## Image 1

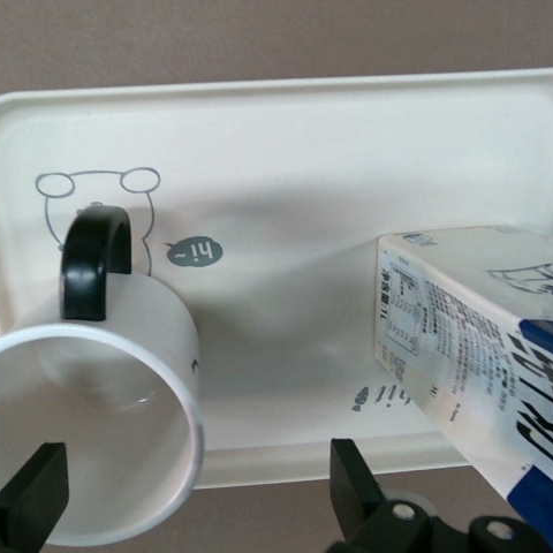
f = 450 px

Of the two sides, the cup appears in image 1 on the left.
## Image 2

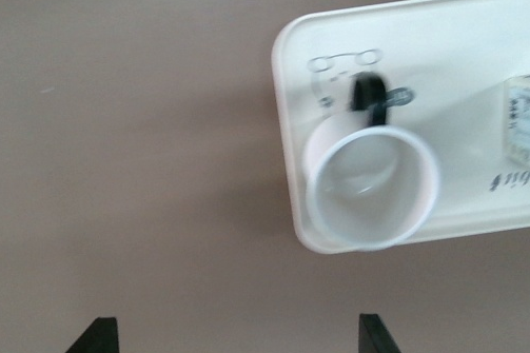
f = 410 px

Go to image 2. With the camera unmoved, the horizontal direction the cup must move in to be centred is left.
